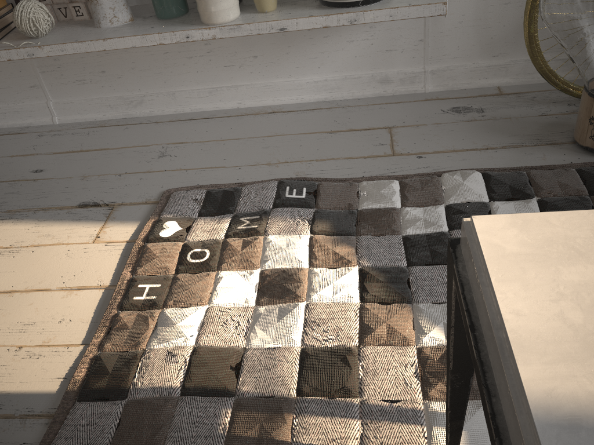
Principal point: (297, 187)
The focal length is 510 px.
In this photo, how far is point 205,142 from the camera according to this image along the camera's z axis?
168 centimetres

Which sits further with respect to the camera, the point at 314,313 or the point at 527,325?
the point at 314,313

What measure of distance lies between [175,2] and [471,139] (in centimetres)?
94

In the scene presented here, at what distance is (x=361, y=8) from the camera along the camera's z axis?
4.44 ft

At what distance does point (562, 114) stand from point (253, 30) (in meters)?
0.95

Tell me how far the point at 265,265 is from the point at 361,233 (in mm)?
237

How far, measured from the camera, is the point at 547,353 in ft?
1.17

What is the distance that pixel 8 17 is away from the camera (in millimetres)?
1618

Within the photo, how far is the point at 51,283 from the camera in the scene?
1.23m

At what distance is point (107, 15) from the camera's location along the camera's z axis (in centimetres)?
150

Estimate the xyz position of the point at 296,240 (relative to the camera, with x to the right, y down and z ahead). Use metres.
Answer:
(0.00, 0.12, 1.20)

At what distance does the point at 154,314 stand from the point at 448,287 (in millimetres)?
727

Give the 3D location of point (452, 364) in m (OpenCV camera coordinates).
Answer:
(0.18, 0.20, 0.59)

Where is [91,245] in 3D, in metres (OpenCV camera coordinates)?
(-0.53, 0.15, 1.33)

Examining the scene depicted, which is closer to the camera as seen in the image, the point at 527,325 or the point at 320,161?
the point at 527,325

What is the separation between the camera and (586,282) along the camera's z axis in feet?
1.31

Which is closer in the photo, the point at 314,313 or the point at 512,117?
the point at 314,313

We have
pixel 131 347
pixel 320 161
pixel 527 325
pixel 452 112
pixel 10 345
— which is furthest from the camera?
pixel 452 112

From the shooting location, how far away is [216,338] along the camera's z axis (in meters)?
1.01

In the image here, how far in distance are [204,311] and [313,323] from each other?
9.3 inches

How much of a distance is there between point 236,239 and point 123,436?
1.62 feet

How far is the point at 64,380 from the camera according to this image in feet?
3.29

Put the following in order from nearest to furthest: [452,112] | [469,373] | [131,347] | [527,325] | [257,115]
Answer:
[527,325] → [469,373] → [131,347] → [452,112] → [257,115]
